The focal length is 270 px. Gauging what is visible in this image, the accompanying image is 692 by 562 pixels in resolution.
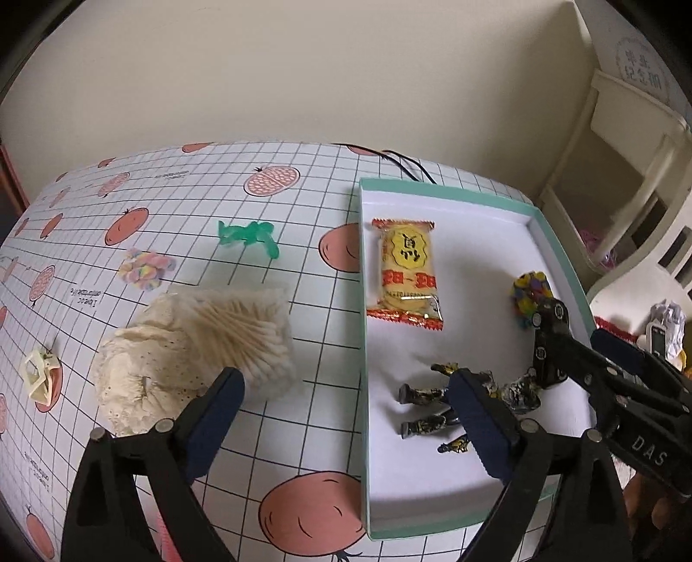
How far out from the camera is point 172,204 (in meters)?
0.264

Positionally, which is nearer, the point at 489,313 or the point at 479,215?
the point at 489,313

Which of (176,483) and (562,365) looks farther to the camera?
(562,365)

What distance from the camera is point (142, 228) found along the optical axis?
24.0cm

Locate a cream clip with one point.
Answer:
[39,376]

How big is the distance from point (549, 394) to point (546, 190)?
0.404 metres

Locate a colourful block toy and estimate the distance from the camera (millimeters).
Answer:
(530, 291), 183 millimeters

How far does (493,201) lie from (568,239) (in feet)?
0.624

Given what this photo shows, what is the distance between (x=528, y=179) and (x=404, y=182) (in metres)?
0.336

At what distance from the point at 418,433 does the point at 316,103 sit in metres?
0.465

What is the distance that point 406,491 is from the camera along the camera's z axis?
0.131 metres

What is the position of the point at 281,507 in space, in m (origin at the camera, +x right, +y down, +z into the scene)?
(-0.039, 0.129, 0.123)

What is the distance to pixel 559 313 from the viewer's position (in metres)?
0.154

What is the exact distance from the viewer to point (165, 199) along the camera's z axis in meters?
0.270

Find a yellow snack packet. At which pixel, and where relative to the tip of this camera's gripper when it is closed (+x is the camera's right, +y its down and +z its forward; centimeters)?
(407, 272), offset (4.6, -5.4, 6.0)

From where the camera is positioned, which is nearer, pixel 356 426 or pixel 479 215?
pixel 356 426

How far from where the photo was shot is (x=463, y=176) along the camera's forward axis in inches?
13.11

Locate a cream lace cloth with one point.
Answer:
(134, 381)

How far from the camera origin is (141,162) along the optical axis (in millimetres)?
333

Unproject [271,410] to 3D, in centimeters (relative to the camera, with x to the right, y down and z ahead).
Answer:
(-4.7, 7.3, 15.7)

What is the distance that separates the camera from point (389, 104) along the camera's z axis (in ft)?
1.113

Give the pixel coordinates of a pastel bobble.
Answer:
(145, 267)
